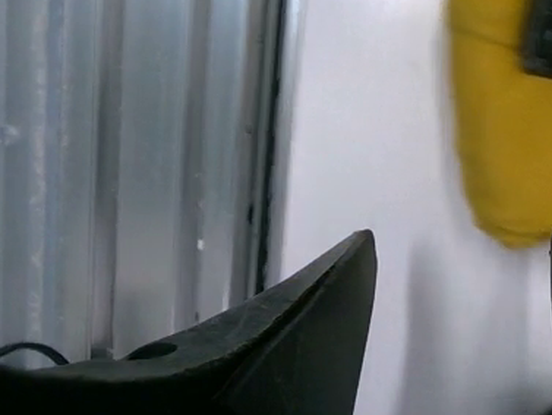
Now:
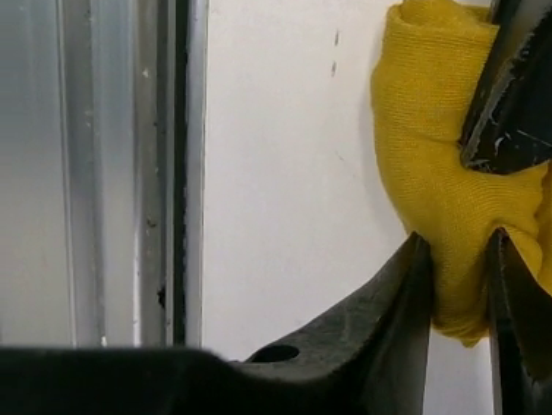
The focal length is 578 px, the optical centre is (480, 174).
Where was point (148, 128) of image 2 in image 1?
[253, 42]
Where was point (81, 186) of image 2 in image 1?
[193, 94]
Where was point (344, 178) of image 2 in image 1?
[418, 86]
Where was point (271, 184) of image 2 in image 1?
[354, 92]
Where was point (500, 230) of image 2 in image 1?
moved
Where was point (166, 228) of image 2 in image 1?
[260, 134]
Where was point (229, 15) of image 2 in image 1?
out of view
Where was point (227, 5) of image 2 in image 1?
out of view
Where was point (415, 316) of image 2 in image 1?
on the gripper
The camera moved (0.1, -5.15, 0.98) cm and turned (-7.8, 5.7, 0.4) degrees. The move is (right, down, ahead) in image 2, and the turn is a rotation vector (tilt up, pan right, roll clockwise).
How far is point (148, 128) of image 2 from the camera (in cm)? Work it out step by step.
In image 1: (253, 42)
Lens distortion: small
Without the rotation = (253, 42) rotated by (7.8, -5.7, -0.4) degrees = (171, -51)
Disparity in y = -51 - 128 = -179 px
Pixels from centre = -51 - 174 = -225 px
Depth = (focal length * move down - pixels from centre * move ahead) / disparity = (578 * (-5.15) - (-225) * 0.98) / (-179) = (-2976.7 - (-220.5)) / (-179) = -2756.2 / (-179) = 15.4 cm
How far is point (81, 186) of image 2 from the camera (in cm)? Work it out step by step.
In image 1: (193, 94)
Lens distortion: too large to triangulate
Depth: about 15.6 cm
